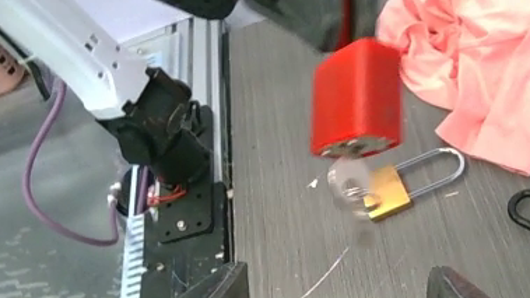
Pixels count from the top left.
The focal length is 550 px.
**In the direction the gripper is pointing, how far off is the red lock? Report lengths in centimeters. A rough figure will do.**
5

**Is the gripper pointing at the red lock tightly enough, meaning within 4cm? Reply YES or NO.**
YES

